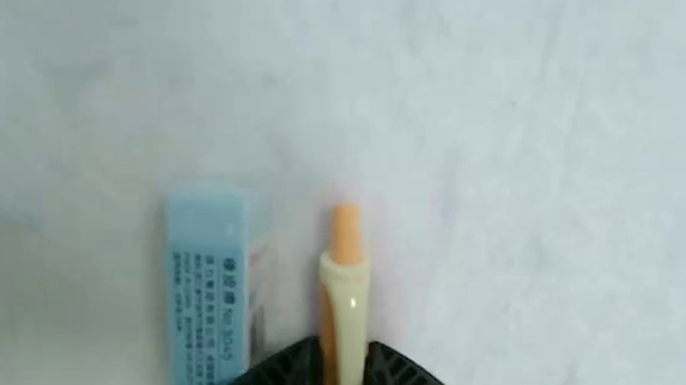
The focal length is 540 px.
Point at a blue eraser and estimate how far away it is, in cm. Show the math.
Position in the image: (212, 297)
Endpoints: (168, 304), (265, 304)
Apparent size = 265 − 168 = 97 px
True size ≈ 2.3 cm
Depth = focal length × true size / apparent size = 540 × 2.3 / 97 = 12.8 cm
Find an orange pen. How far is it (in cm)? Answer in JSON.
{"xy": [344, 317], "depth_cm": 13.1}
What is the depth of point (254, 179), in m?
0.126
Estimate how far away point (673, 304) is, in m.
0.136
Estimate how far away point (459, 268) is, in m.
0.130
